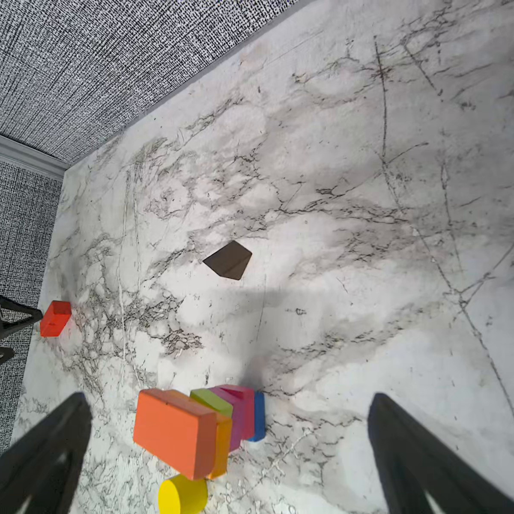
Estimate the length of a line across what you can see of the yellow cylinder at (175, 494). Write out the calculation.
True size ~ 4.1 cm
Edges: (158, 494), (207, 494)
Size in the image = 207 - 158 = 49 px
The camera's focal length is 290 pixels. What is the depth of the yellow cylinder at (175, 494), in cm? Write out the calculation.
Depth = focal length * true size / size in the image = 290 * 4.1 / 49 = 24.3 cm
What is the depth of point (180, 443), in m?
0.16
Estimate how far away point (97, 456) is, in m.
0.37
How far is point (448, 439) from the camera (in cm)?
15.4
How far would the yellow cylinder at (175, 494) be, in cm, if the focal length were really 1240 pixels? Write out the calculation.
Depth = focal length * true size / size in the image = 1240 * 4.1 / 49 = 103.8 cm
